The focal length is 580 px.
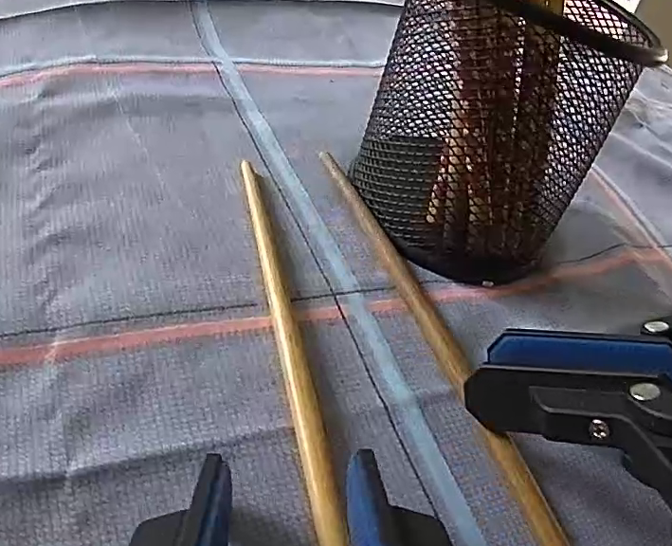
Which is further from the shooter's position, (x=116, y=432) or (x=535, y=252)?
(x=535, y=252)

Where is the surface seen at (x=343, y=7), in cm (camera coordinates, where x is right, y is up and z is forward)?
(0.7, 16.4, 33.3)

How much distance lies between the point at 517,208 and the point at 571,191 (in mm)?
23

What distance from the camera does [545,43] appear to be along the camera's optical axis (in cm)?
14.1

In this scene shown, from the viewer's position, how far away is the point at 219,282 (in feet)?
0.56

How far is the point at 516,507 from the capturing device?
0.14 m

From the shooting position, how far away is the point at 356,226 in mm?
204

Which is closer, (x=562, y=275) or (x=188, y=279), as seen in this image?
(x=188, y=279)

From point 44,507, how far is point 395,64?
0.16 metres

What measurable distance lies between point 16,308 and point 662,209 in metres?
0.30

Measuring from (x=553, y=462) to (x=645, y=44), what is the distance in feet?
0.46

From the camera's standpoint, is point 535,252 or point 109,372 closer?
point 109,372

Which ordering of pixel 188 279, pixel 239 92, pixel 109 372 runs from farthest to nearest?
1. pixel 239 92
2. pixel 188 279
3. pixel 109 372

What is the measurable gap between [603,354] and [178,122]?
0.574 feet

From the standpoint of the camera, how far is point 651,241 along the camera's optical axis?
9.79 inches

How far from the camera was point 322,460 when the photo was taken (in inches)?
5.29

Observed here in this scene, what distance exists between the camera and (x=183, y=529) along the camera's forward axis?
8.8cm

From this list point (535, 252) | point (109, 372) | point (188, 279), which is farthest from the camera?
point (535, 252)

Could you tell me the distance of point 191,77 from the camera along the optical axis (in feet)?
0.81

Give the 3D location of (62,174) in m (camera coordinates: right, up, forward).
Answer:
(-0.094, 0.036, 0.185)

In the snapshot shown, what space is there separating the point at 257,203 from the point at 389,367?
0.236 ft

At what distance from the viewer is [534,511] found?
0.459 feet

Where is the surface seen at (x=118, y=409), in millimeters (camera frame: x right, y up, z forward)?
(-53, -33, 134)
